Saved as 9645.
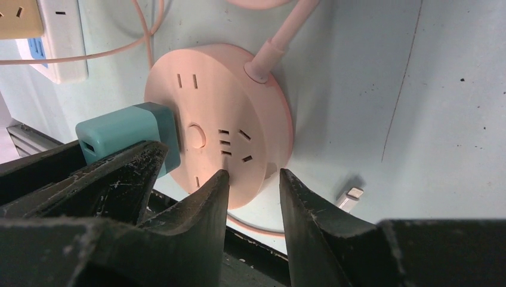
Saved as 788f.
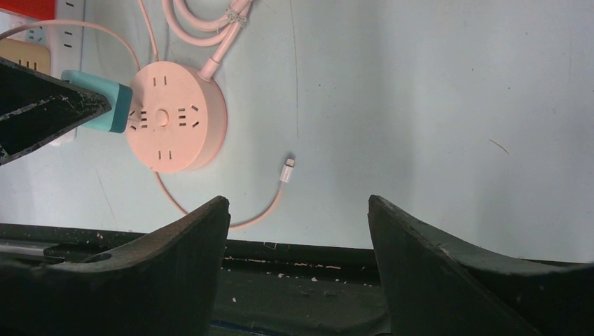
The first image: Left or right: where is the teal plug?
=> Left
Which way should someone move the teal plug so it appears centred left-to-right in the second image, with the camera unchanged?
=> Right
